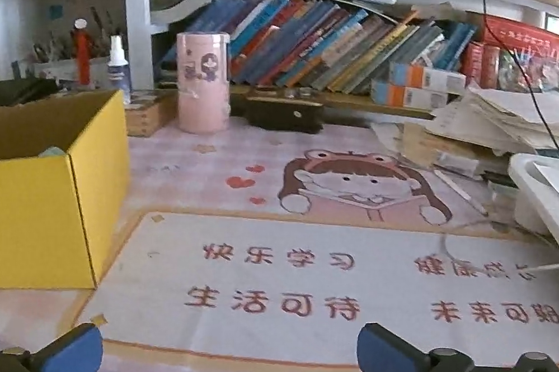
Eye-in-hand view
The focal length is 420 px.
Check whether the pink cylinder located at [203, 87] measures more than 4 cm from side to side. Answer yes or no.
yes
